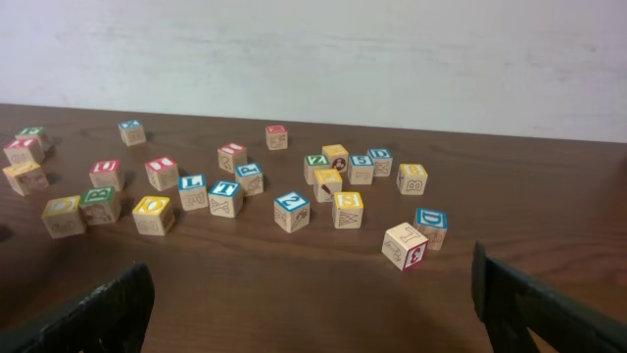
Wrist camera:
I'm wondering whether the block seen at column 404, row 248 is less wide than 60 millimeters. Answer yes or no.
Yes
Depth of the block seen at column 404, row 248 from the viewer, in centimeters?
29.3 centimeters
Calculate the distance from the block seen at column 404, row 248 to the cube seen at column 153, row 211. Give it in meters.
0.253 meters
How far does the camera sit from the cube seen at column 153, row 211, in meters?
0.327 meters
